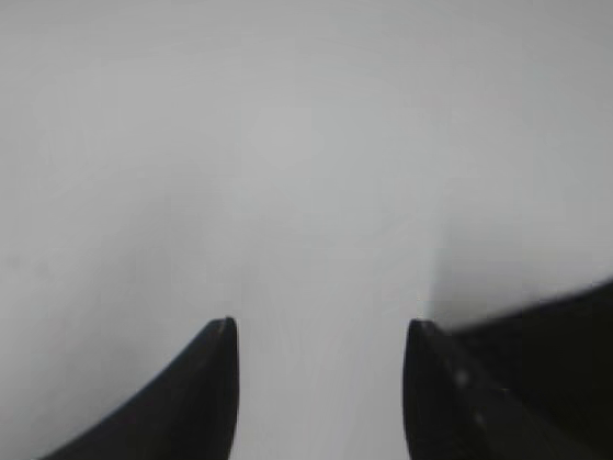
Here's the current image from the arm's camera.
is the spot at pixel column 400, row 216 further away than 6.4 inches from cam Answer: Yes
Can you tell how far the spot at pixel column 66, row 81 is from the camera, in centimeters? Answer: Approx. 36.0 centimeters
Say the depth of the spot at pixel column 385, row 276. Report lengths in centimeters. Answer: Approx. 34.3 centimeters
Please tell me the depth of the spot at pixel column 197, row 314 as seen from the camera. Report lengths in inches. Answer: Approx. 11.6 inches
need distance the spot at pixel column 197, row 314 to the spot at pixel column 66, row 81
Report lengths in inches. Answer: Approx. 7.4 inches
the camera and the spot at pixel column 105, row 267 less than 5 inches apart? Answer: No
